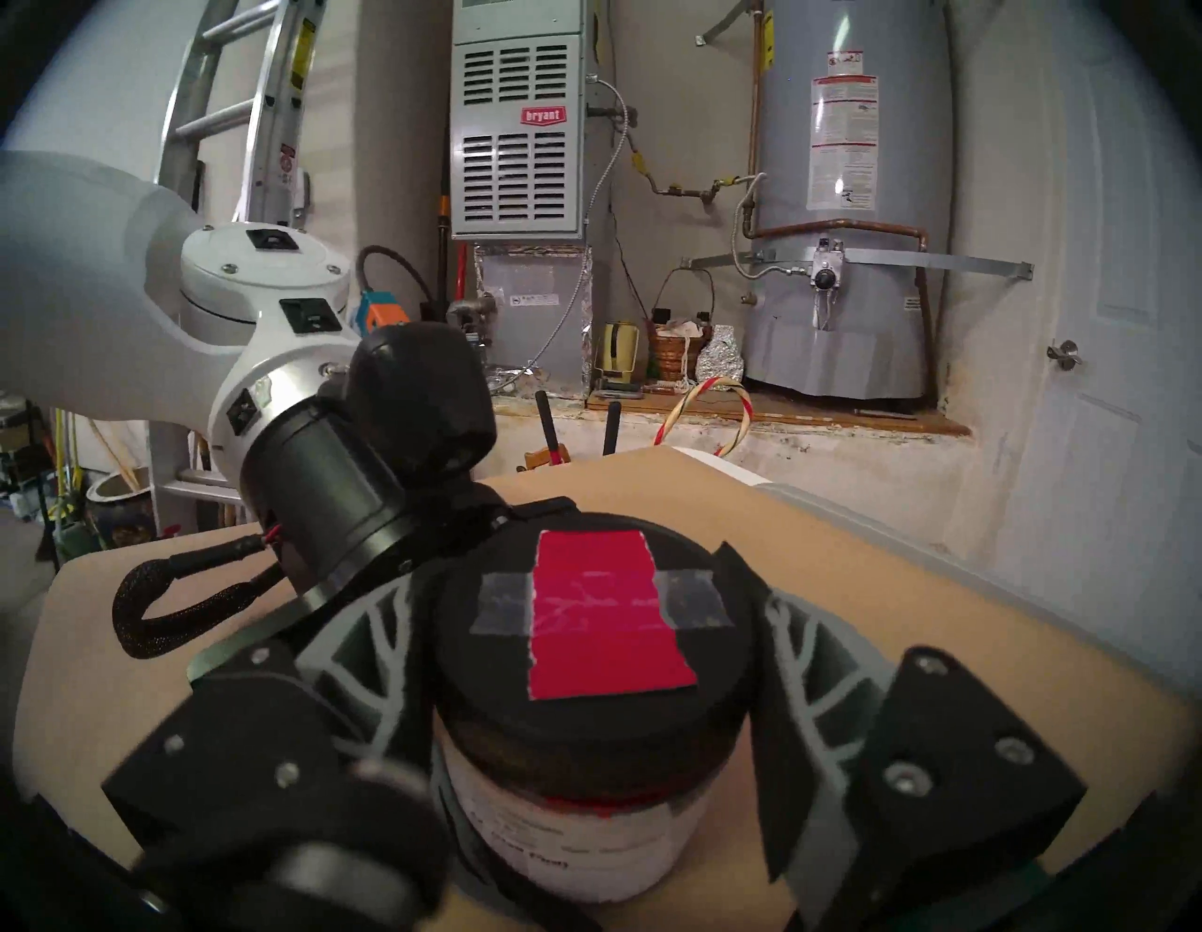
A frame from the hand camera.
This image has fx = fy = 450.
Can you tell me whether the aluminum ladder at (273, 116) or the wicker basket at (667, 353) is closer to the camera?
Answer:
the aluminum ladder
